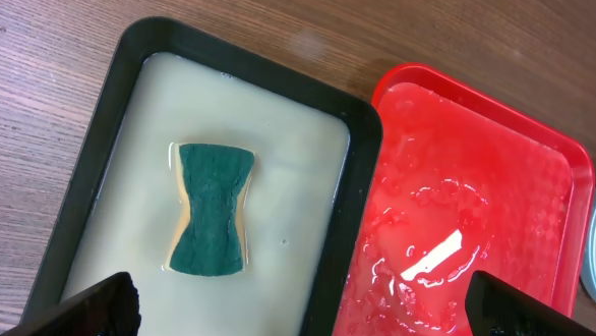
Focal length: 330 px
> Give the pixel coordinates of the red tray.
(465, 193)
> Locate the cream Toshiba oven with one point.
No cream Toshiba oven visible.
> Hey, which is nearer the camera, the point at (147, 121) or the point at (518, 103)?
The point at (147, 121).
> The point at (530, 142) — depth?
About 13.9 inches.
